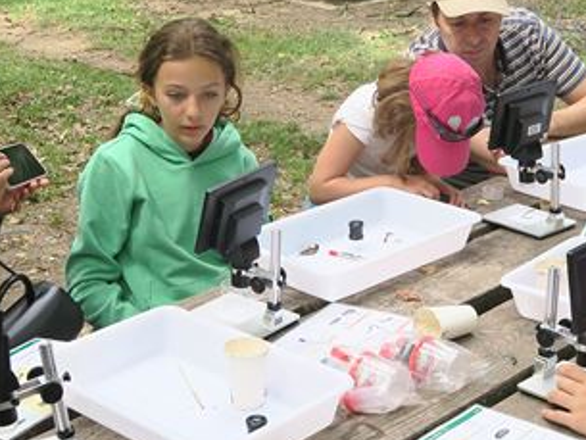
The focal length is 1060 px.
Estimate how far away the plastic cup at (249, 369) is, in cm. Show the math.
Endpoints: (246, 336), (246, 411)
Physical size ≈ 12.7 cm
Size in the image = 411 - 336 = 75 px
Distance from the camera = focal length · physical size / size in the image = 1060 · 12.7 / 75 = 179.5 cm
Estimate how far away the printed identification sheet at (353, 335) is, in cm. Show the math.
Endpoints: (277, 338), (413, 332)
Physical size ≈ 27.5 cm
Size in the image = √((413 - 277)² + (338 - 332)²) = 136 px
Distance from the camera = focal length · physical size / size in the image = 1060 · 27.5 / 136 = 214.3 cm
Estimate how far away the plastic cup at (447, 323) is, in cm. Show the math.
Endpoints: (415, 323), (479, 319)
Physical size ≈ 13.0 cm
Size in the image = √((479 - 415)² + (323 - 319)²) = 64 px
Distance from the camera = focal length · physical size / size in the image = 1060 · 13.0 / 64 = 215.3 cm
